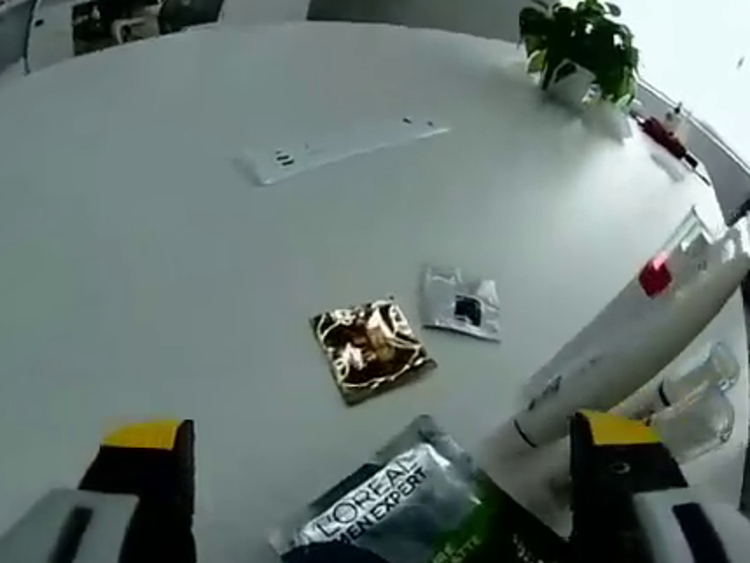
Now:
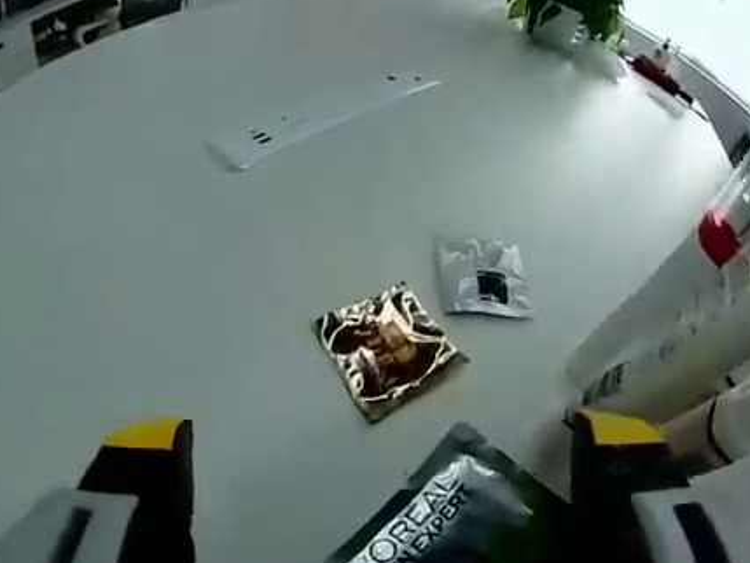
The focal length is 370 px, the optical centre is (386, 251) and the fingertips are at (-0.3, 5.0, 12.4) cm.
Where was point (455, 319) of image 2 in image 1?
[431, 332]
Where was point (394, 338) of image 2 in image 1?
[378, 340]
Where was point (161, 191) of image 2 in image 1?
[189, 193]
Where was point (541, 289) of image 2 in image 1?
[512, 319]
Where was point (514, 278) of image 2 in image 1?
[488, 306]
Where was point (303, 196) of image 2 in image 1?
[315, 215]
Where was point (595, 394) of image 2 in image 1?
[540, 400]
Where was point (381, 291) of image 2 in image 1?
[372, 301]
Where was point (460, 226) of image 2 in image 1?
[448, 257]
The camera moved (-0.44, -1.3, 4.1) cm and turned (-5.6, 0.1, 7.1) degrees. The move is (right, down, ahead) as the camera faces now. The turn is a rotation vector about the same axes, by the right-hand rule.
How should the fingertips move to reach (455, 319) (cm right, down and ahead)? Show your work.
Match in image 1: (431, 332)
Lens distortion: small
Without the rotation = (431, 332) rotated by (5.6, -0.1, -7.1) degrees = (437, 289)
Shift in y = 289 − 319 = -30 px
Pixels from centre = 289 − 251 = 38 px
Depth = (focal length × move down − pixels from centre × move ahead) ÷ shift = (370 × (-1.3) − 38 × 4.1) ÷ (-30) = (-481 − 155.8) ÷ (-30) = -636.8 ÷ (-30) = 21.2 cm
Right of the camera = (x − centre x) × depth ÷ focal length = (455 − 386) × 21.2 ÷ 370 = 4.0 cm
Down from the camera = (y − centre y) × depth ÷ focal length = (319 − 251) × 21.2 ÷ 370 = 3.9 cm
From the fingertips = (right, down, depth) − fingertips = (4.0, 3.9, 21.2) − (-0.3, 5.0, 12.4) = (4.3, -1.1, 8.8) cm
Between the fingers? no
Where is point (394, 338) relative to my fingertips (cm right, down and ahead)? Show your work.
Match in image 1: (378, 340)
Lens distortion: small
Without the rotation = (378, 340) rotated by (5.6, -0.1, -7.1) degrees = (386, 303)
Shift in y = 303 − 338 = -35 px
Pixels from centre = 303 − 251 = 52 px
Depth = (focal length × move down − pixels from centre × move ahead) ÷ shift = (370 × (-1.3) − 52 × 4.1) ÷ (-35) = (-481 − 213.2) ÷ (-35) = -694.2 ÷ (-35) = 19.8 cm
Right of the camera = (x − centre x) × depth ÷ focal length = (394 − 386) × 19.8 ÷ 370 = 0.4 cm
Down from the camera = (y − centre y) × depth ÷ focal length = (338 − 251) × 19.8 ÷ 370 = 4.7 cm
From the fingertips = (right, down, depth) − fingertips = (0.4, 4.7, 19.8) − (-0.3, 5.0, 12.4) = (0.7, -0.3, 7.4) cm
Between the fingers? no
